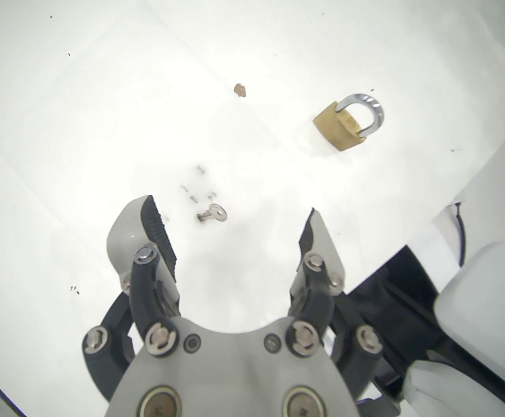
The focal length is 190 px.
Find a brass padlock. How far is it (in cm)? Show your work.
Position in the image: (335, 123)
Opposite edges: (326, 139), (375, 99)
Span in the image = √((375 - 326)² + (139 - 99)²) = 63 px
Actual span ≈ 5.7 cm
Depth = focal length · actual span / span in the image = 190 · 5.7 / 63 = 17.2 cm
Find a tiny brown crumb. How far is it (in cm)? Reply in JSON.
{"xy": [239, 89], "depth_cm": 18.4}
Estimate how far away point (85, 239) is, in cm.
17.6
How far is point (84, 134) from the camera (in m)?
0.171
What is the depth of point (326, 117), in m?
0.176
